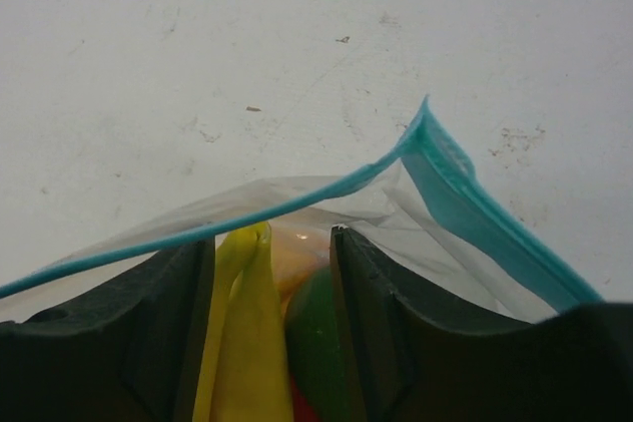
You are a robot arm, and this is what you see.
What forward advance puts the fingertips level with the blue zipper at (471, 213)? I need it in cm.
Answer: 8.2cm
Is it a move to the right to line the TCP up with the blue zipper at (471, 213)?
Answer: yep
